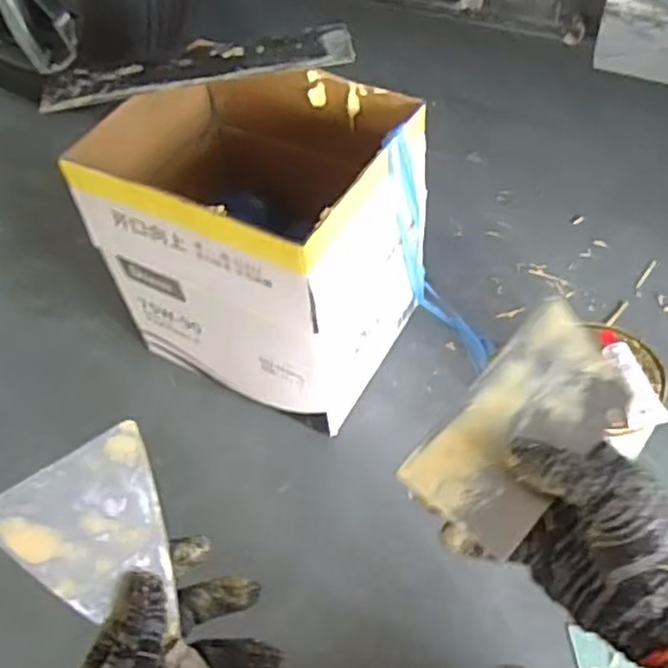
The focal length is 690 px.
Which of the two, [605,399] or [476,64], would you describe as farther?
[476,64]

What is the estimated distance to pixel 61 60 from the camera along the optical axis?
1322 millimetres

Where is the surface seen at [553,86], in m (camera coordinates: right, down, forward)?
(0.401, -0.452, 1.257)

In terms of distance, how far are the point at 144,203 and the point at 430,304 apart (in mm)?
461

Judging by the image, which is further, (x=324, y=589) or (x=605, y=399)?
(x=324, y=589)

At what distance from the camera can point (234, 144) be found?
1.023m

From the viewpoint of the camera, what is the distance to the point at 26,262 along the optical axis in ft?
4.013

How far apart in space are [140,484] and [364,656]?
0.503m

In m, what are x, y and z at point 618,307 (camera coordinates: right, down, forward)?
(0.434, -0.040, 1.049)

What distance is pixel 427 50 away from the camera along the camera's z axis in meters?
1.366

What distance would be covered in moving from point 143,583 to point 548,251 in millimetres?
936

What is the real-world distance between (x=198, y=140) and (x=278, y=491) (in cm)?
50.7

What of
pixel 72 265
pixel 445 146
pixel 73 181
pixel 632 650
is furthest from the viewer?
pixel 445 146

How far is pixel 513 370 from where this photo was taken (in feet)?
1.320

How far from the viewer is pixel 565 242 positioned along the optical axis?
114.8 centimetres

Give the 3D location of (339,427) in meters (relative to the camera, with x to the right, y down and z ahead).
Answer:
(0.008, 0.127, 0.935)

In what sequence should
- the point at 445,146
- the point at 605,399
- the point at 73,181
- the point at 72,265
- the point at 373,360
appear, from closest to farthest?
the point at 605,399, the point at 73,181, the point at 373,360, the point at 72,265, the point at 445,146

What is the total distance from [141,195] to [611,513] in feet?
1.973

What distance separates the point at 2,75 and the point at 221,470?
1044mm

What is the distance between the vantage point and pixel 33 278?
1.204m

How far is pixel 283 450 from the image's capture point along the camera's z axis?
3.045 ft

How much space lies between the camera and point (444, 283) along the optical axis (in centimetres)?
108.8

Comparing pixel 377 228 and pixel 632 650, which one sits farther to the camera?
pixel 377 228
